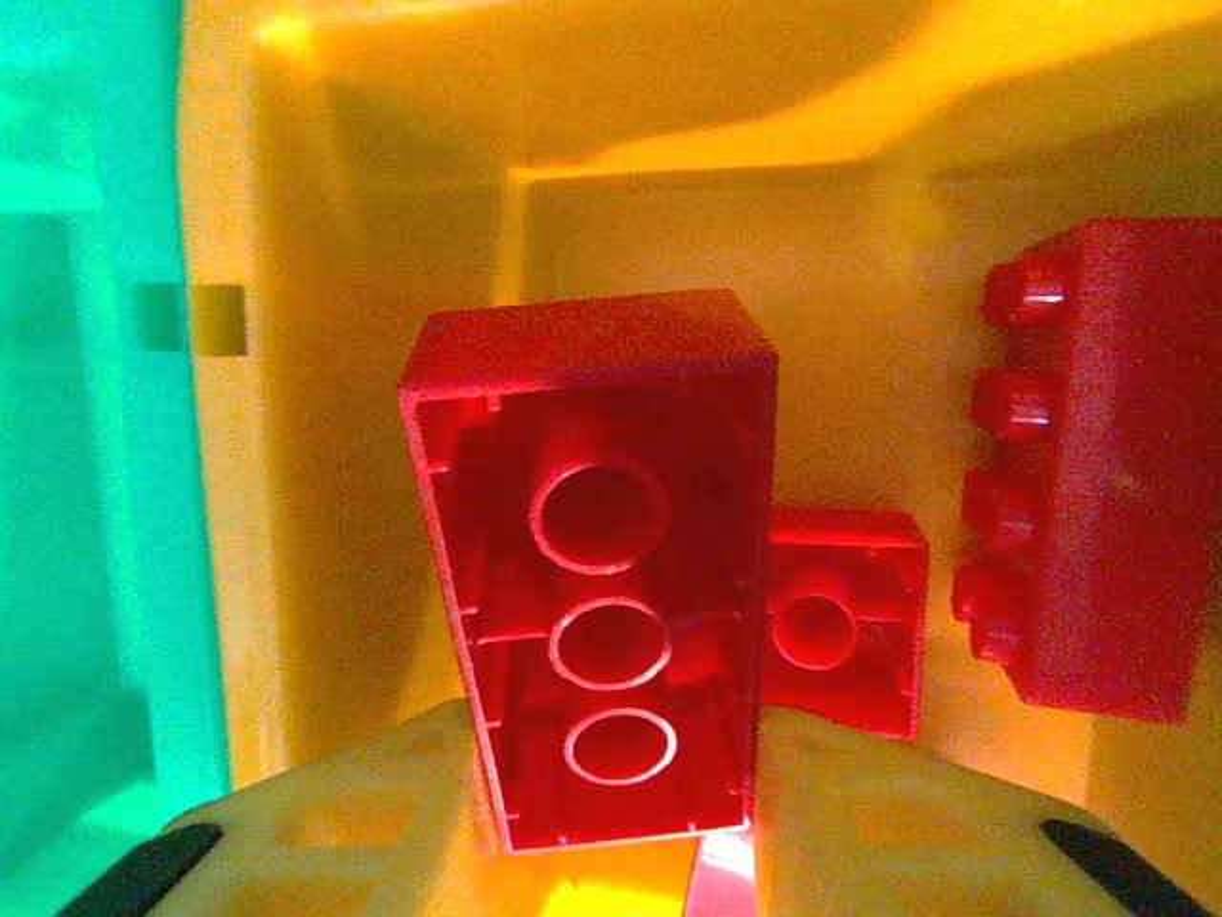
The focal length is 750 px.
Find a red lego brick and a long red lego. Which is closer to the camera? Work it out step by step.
Red lego brick: pixel (592, 438), depth: about 6.9 cm
Long red lego: pixel (846, 572), depth: about 11.5 cm
Comparison: 6.9 < 11.5
Answer: red lego brick
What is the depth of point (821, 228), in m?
0.124
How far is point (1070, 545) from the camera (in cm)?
9.5
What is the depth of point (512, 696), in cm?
8.3
